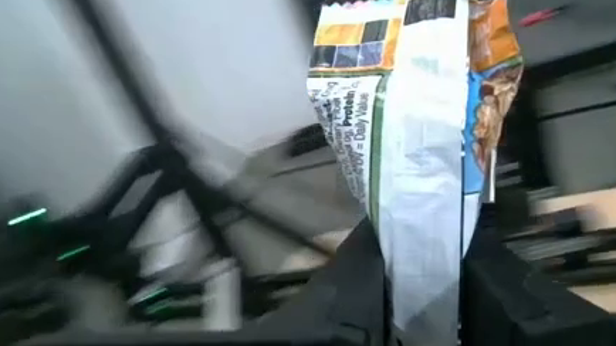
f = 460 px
Prompt: Figure out whether the surface at (13, 38) or the granola bar at (410, 139) is nearer the camera.
Response: the granola bar at (410, 139)

Prompt: The surface at (40, 162) — depth?
Response: 309.2 centimetres

Prompt: How far off is the surface at (599, 57) from whoever took this picture?
Response: 75.9 centimetres

Prompt: distance camera the surface at (452, 227)
Response: 7.8 centimetres

Prompt: What's the camera's distance to the surface at (376, 189)?
Response: 8.1 centimetres

Prompt: Find the distance between the surface at (173, 12) and the camera.
Response: 319.2 centimetres

